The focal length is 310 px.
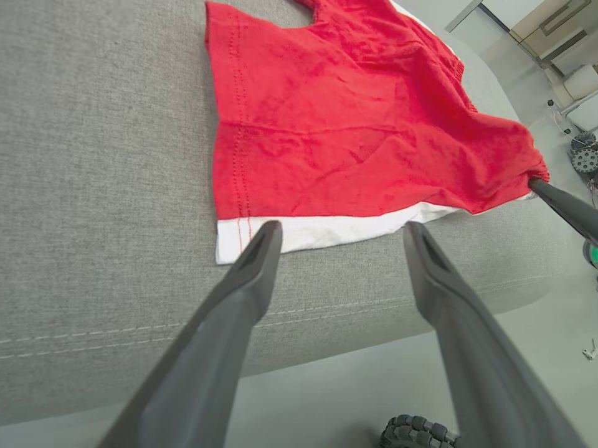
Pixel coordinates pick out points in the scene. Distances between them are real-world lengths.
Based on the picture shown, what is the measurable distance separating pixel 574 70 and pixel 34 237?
14.115 ft

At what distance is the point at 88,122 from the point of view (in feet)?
0.463

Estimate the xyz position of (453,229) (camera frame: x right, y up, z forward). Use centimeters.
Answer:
(14.6, -0.6, 27.4)

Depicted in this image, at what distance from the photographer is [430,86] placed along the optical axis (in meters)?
0.235

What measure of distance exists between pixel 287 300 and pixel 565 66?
13.526 ft

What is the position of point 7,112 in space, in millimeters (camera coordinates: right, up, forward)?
(-118, 45, 127)

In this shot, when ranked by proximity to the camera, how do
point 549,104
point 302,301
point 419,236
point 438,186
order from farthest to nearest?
point 549,104 > point 438,186 > point 302,301 > point 419,236

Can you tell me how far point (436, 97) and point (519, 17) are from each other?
3267 millimetres

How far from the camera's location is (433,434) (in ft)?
1.354

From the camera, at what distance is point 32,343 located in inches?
5.04

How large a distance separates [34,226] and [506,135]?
309mm

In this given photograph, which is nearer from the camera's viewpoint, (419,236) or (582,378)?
(419,236)

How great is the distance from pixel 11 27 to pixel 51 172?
68 mm

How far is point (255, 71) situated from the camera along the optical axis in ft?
0.561

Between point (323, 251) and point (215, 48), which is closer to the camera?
point (215, 48)

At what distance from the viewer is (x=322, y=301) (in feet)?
0.665

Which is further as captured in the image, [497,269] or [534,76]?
[534,76]

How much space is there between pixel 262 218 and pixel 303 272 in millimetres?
46

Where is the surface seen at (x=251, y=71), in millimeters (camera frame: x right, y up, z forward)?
(-26, 86, 169)

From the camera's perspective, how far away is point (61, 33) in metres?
0.142

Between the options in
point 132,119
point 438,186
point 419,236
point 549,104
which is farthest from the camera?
point 549,104

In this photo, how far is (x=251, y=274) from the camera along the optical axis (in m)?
0.081

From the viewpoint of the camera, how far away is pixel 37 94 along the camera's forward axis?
0.133m
